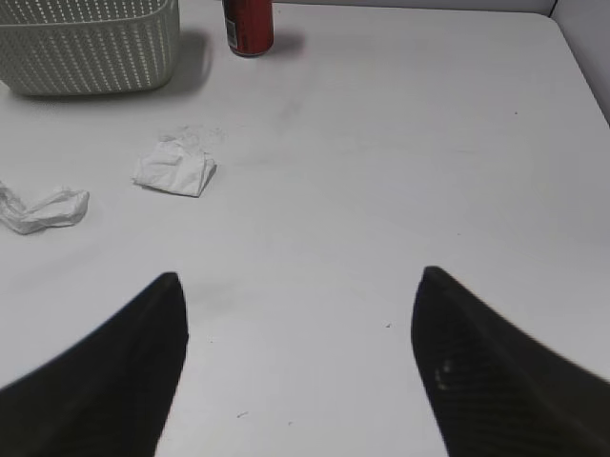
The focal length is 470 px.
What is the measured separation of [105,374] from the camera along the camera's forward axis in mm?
75

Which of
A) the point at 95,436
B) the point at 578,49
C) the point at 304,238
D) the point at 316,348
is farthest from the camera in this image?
the point at 578,49

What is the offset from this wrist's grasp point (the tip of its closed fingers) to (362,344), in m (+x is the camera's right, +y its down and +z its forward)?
(0.040, 0.068, 0.208)

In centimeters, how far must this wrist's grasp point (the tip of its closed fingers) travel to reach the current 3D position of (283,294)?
23.7

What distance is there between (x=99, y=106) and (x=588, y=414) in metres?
0.524

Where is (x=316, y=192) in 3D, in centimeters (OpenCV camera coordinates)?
(0.9, -1.7, 42.0)

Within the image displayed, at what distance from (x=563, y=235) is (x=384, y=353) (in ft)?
0.616

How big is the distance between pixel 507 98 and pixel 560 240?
18.7 centimetres

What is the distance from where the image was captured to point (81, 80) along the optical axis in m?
0.476

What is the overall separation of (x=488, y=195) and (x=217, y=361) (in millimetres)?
269

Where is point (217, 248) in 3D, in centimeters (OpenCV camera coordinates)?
(-7.3, 3.1, 38.2)

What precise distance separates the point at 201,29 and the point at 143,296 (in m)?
0.557

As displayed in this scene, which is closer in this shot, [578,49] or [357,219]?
[357,219]

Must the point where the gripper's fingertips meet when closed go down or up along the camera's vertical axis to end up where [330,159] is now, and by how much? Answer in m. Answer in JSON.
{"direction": "up", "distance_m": 0.075}

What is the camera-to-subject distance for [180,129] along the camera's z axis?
1.554 feet

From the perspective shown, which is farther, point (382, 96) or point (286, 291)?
point (382, 96)

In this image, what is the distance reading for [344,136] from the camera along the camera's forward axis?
467mm

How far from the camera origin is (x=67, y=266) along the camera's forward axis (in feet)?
1.217

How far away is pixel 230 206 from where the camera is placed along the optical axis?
410 millimetres

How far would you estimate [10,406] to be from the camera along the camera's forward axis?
0.066m

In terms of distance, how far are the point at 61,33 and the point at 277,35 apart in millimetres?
251

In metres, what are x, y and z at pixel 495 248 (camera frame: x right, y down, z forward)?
(0.153, 0.030, 0.382)

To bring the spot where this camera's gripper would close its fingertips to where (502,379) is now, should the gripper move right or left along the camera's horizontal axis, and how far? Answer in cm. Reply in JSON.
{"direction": "right", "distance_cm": 3.2}

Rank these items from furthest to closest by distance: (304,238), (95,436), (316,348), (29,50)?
(29,50)
(304,238)
(316,348)
(95,436)

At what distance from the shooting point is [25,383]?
0.239 ft

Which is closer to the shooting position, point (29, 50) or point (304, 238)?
point (304, 238)

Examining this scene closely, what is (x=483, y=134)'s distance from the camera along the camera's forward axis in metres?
0.468
